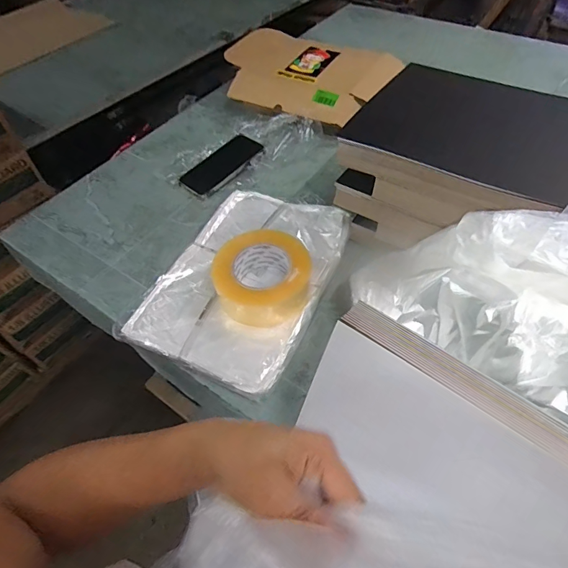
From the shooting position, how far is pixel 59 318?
56.77 inches

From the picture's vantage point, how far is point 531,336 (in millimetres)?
394

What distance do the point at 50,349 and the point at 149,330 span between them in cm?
115.1

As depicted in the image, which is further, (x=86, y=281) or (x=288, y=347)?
(x=86, y=281)

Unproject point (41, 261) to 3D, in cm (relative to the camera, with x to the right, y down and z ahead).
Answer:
(-43.1, -4.1, 72.0)

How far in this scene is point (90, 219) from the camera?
757 mm

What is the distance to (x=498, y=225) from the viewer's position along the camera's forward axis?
0.434 metres

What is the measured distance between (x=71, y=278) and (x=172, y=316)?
0.247 meters

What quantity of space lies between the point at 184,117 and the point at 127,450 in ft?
2.730

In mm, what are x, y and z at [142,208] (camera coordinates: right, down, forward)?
(-264, -140, 750)

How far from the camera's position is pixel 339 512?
0.700 ft

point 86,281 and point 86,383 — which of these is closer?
point 86,281

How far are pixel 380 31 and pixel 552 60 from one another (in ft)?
1.575

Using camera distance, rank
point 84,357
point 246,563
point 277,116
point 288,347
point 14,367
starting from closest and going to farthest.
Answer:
point 246,563 < point 288,347 < point 277,116 < point 14,367 < point 84,357

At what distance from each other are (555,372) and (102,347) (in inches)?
62.44

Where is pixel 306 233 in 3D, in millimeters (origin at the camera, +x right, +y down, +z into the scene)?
(37, -82, 641)

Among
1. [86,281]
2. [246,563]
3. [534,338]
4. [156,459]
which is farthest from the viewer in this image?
[86,281]

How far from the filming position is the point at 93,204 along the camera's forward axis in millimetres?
779

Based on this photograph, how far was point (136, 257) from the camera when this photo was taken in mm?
685

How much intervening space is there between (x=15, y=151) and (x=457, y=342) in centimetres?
125.4

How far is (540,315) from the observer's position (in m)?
0.400

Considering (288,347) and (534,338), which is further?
(288,347)

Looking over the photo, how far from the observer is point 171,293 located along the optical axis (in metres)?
0.590
